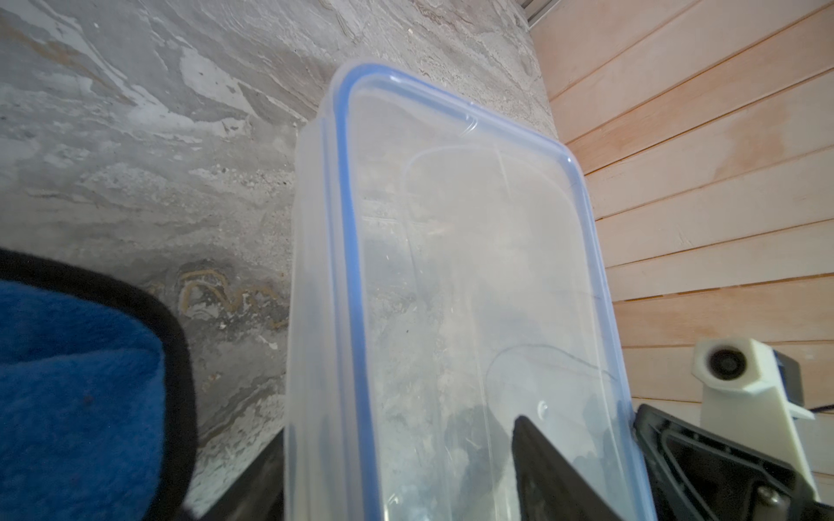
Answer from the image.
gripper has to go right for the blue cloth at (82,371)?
no

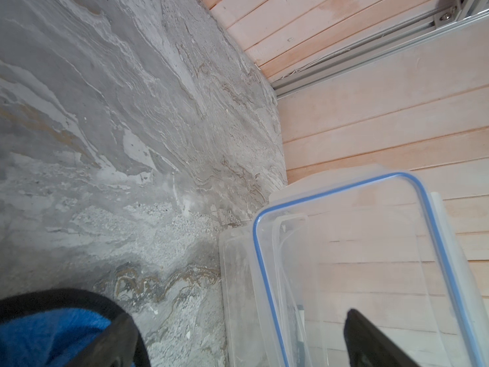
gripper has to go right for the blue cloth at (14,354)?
no

